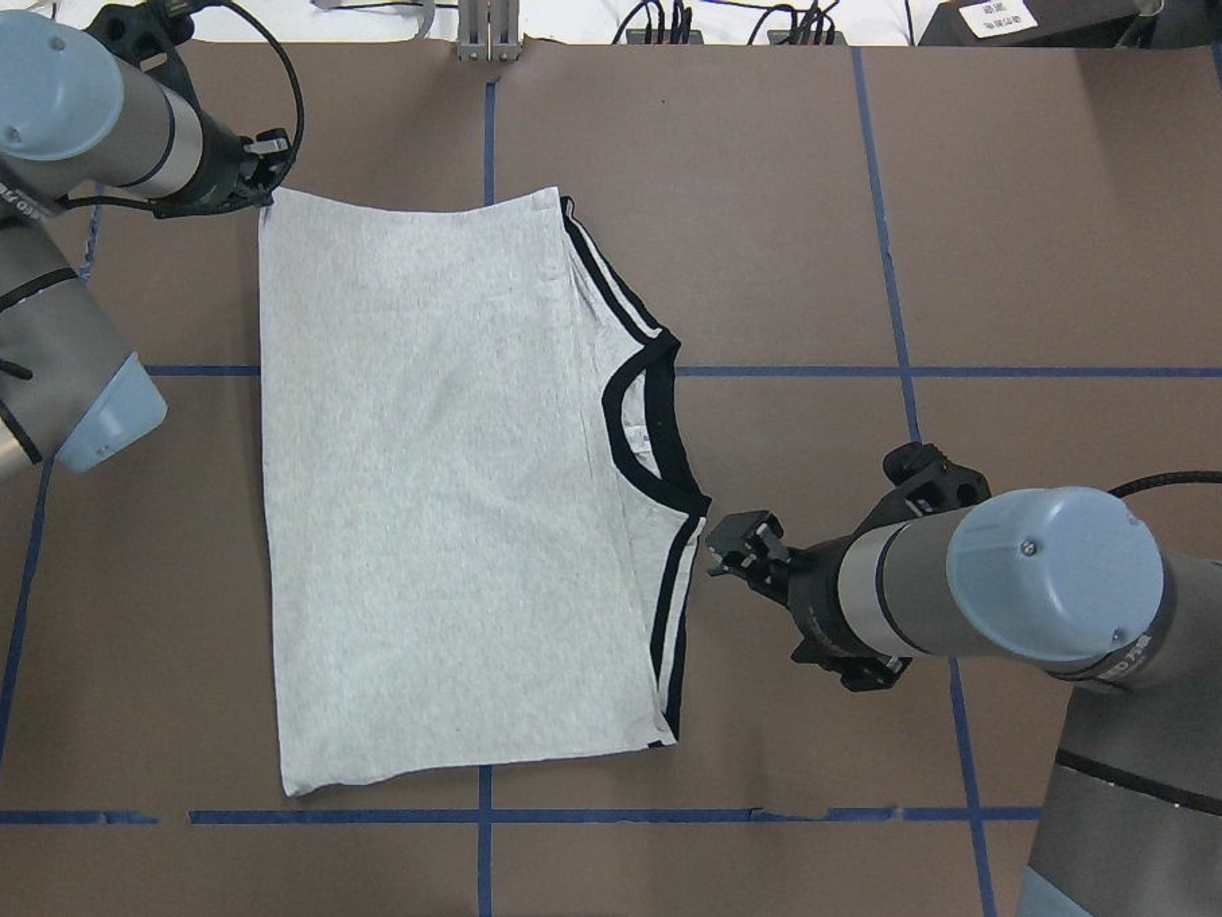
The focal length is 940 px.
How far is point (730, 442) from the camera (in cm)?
87.5
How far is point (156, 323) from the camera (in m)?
0.908
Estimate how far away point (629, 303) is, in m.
0.925
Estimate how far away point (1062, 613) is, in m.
0.400
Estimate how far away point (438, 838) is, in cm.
75.0
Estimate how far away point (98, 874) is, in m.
0.738
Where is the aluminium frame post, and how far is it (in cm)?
(487, 30), 99.1 cm
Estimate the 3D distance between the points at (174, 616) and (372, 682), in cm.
18.7
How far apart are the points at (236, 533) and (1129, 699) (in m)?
0.669
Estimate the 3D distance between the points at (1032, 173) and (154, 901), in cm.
108.0
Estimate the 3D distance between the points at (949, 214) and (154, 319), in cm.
81.1
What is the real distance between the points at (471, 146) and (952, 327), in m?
0.520
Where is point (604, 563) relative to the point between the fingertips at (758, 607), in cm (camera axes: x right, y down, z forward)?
-10.7, -2.5, 10.3
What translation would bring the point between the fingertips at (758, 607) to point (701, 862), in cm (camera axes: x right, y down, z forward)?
-3.8, 20.5, 2.5
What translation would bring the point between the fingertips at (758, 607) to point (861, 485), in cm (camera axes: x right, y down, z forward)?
13.1, -9.3, 14.0
